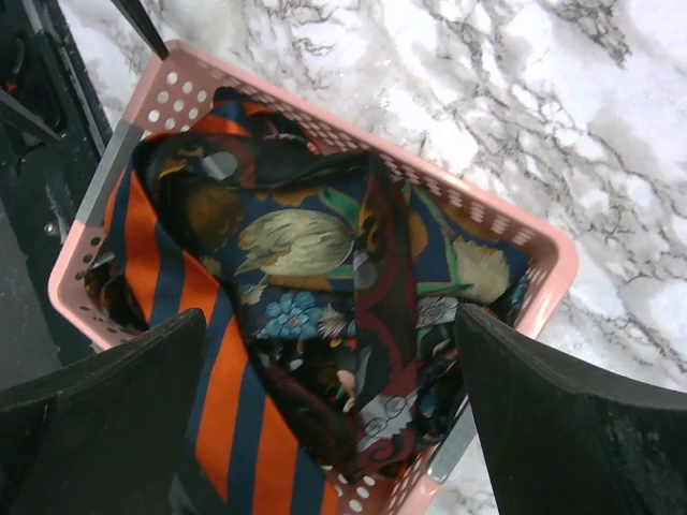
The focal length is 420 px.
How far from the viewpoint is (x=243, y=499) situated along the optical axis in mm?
250

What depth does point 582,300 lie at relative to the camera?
276mm

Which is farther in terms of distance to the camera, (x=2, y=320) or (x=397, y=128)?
(x=2, y=320)

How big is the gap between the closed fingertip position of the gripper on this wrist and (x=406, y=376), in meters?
0.085

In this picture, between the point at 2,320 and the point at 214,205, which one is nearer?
the point at 214,205

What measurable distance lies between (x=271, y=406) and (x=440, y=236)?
13.9cm

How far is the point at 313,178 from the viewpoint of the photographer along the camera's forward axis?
0.770 feet

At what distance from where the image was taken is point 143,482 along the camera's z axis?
0.100 metres

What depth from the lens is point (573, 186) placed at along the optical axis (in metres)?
0.280

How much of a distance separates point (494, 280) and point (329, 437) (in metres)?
0.142

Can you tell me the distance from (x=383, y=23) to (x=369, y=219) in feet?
0.639

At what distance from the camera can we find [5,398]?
0.073 metres

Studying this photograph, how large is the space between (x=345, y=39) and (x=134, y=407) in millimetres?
317

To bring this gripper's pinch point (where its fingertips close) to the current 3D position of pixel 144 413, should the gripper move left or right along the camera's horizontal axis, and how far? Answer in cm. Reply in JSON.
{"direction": "left", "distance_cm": 4.3}

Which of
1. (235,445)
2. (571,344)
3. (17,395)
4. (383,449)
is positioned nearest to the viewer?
(17,395)

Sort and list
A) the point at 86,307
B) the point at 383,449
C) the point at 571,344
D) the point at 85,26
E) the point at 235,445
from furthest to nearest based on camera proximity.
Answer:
the point at 85,26 → the point at 86,307 → the point at 571,344 → the point at 235,445 → the point at 383,449

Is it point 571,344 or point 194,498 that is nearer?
point 571,344

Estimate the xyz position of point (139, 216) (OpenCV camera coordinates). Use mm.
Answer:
(-129, -27, 261)

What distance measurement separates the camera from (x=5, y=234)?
434mm

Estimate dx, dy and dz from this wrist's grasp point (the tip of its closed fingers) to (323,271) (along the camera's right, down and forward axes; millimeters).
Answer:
(-6, -13, 83)

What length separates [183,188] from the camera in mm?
264

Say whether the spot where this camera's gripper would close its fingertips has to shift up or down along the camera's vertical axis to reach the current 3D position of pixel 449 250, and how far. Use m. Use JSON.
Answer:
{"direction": "up", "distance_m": 0.025}

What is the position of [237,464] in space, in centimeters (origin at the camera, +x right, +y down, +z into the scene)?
(-6.5, 12.2, 25.0)

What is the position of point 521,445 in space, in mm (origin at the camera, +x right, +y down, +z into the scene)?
(38, 41, 92)

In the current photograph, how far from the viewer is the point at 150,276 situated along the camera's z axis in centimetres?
28.4

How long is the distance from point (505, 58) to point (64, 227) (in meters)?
0.419

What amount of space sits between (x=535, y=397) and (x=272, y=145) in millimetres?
204
